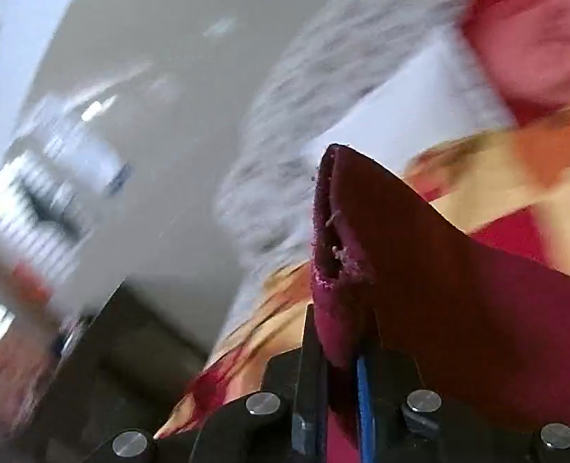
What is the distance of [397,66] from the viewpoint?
841mm

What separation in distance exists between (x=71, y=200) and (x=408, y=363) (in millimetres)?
1990

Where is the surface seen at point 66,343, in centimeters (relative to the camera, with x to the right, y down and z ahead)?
(-106.2, 54.7, 184.9)

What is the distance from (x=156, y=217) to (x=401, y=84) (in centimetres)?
117.9

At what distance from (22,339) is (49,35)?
1.592 meters

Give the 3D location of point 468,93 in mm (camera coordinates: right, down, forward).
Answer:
(343, -258, 731)

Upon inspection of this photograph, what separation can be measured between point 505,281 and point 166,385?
8.003 feet

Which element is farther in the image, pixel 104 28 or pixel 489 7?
pixel 104 28

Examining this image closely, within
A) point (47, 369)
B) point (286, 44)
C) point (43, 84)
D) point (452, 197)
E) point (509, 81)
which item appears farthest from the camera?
point (47, 369)

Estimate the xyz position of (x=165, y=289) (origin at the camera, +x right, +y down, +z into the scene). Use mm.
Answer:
(-546, 264, 1909)

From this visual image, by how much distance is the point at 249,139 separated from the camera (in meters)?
1.150

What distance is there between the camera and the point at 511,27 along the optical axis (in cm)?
67.1

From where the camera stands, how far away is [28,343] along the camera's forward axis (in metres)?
2.030

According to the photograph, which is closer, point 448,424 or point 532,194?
point 448,424

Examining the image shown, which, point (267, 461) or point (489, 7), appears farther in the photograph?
point (489, 7)

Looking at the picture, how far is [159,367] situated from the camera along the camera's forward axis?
7.137ft

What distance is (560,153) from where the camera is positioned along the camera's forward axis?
1.421 ft

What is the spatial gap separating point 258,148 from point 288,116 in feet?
0.451

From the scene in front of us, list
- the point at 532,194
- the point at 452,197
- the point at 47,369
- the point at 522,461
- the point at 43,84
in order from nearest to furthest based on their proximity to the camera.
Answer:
1. the point at 522,461
2. the point at 532,194
3. the point at 452,197
4. the point at 43,84
5. the point at 47,369

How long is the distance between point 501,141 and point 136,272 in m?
1.719

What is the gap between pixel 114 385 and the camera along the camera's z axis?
7.777 feet

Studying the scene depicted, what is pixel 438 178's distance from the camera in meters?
0.579

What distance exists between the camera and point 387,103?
2.752 feet
